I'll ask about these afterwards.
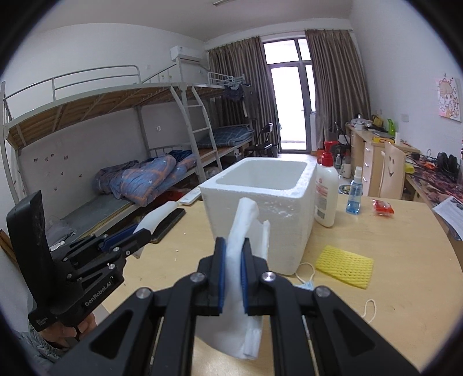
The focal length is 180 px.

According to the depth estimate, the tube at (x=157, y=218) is 20.9 centimeters from the camera.
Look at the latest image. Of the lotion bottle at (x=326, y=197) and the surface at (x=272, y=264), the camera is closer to the surface at (x=272, y=264).
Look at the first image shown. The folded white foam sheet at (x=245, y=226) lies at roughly 13.2 centimeters from the camera.
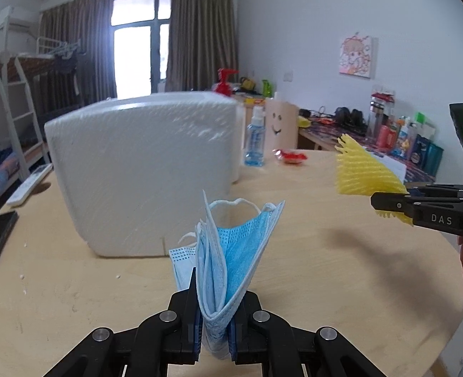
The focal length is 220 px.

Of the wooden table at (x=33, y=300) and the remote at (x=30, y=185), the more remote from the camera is the remote.
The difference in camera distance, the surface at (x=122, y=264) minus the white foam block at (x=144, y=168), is 3.6 centimeters.
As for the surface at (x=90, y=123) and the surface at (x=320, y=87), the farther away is the surface at (x=320, y=87).
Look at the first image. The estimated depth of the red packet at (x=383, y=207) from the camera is 35.3 centimeters.
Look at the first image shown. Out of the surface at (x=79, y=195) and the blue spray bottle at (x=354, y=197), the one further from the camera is the surface at (x=79, y=195).
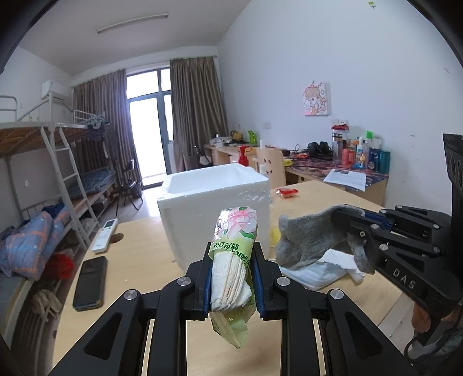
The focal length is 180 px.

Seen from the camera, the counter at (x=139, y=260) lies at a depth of 35.0 centimeters.
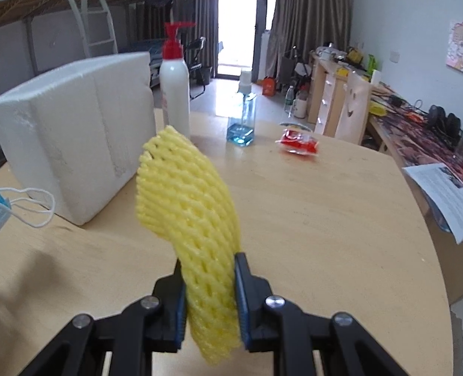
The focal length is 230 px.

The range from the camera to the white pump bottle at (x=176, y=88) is 26.7 centimeters.
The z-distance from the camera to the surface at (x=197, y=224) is 9.7 centimeters.
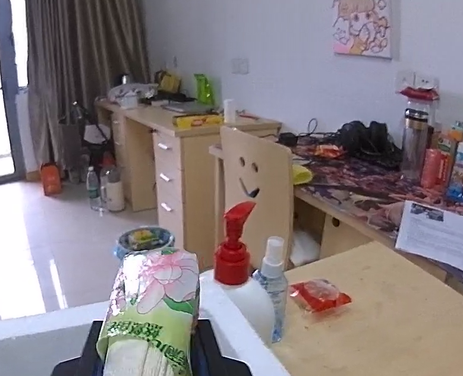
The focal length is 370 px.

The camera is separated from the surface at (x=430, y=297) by 49.6 centimeters.
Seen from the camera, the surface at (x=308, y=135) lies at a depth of 142.3 centimeters.
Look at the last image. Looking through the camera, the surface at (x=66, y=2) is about 281.0 centimeters away.
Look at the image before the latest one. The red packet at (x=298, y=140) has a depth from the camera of 36.2 centimeters.
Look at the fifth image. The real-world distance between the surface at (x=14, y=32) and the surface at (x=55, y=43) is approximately 46.2 centimeters.
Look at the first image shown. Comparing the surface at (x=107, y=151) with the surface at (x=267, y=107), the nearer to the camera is the surface at (x=107, y=151).
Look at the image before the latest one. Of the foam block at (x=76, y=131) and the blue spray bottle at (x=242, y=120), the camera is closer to the foam block.
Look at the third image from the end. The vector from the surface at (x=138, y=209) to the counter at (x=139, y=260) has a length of 249.4 centimeters.
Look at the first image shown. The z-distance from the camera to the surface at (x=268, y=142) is 322.3 centimeters.
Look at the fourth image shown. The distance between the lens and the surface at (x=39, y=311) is 13.6 centimeters.
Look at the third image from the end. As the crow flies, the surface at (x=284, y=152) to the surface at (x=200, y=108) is 263.0 centimeters.
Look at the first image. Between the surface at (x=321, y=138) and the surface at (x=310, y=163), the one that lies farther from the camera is the surface at (x=321, y=138).
